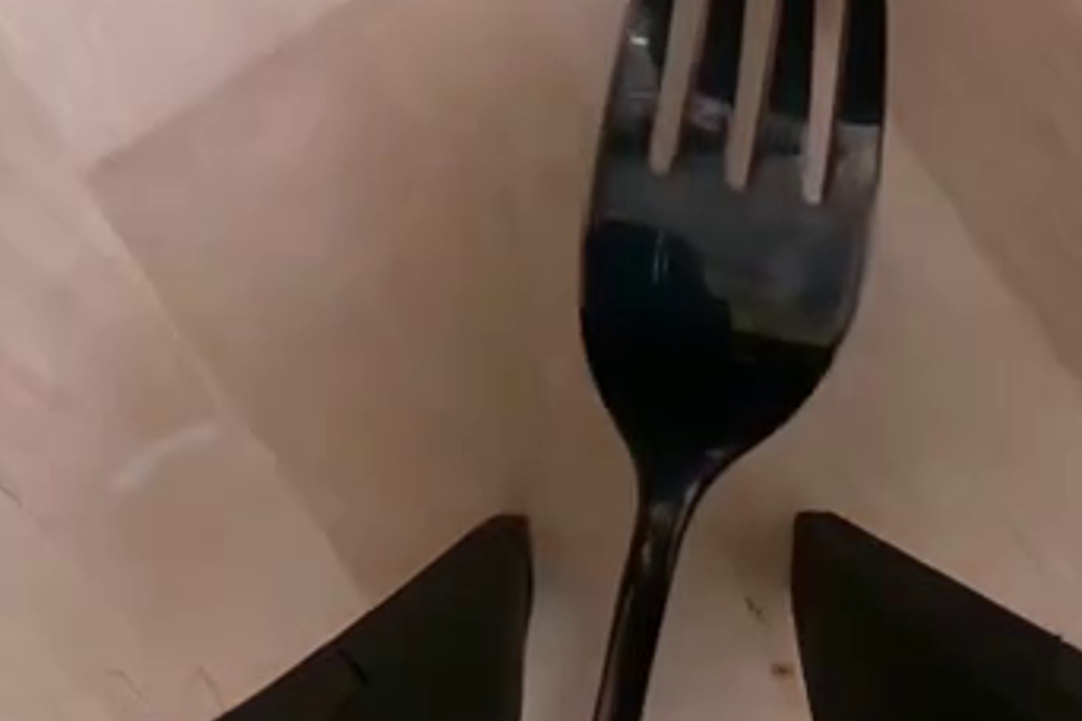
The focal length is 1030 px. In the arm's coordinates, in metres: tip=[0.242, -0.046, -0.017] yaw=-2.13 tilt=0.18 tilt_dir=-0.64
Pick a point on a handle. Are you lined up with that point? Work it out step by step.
Handle: pixel (659, 501)
Spot straight below the gripper: (669, 549)
Gap right in the image ≈ -0.002 m
Gap up in the image ≈ 0.008 m
Image right, in the arm's axes = (cos(yaw), sin(yaw)) = (cos(-2.13), sin(-2.13)) = (-0.531, -0.848)
Image up, in the arm's axes = (-sin(yaw), cos(yaw)) = (0.848, -0.531)
Move = gap right * image right + gap up * image up = -0.002 * (-0.531, -0.848) + 0.008 * (0.848, -0.531) = (0.008, -0.003) m
New position = tip + move = (0.242, -0.046) + (0.008, -0.003) = (0.250, -0.049) m
Length of the move = sqrt(0.008^2 + (-0.003)^2) = 0.009 m
Lined up (within 0.02 m)? 0.009 < 0.02, so yes
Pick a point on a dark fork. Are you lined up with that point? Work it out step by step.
Dark fork: pixel (722, 264)
Spot straight below the gripper: (669, 549)
Gap right in the image ≈ 0.003 m
Gap up in the image ≈ 0.031 m
Image right, in the arm's axes = (cos(yaw), sin(yaw)) = (cos(-2.13), sin(-2.13)) = (-0.531, -0.848)
Image up, in the arm's axes = (-sin(yaw), cos(yaw)) = (0.848, -0.531)
Move = gap right * image right + gap up * image up = 0.003 * (-0.531, -0.848) + 0.031 * (0.848, -0.531) = (0.025, -0.019) m
New position = tip + move = (0.242, -0.046) + (0.025, -0.019) = (0.267, -0.065) m
Length of the move = sqrt(0.025^2 + (-0.019)^2) = 0.031 m
Lined up (within 0.02 m)? 0.031 >= 0.02, so no
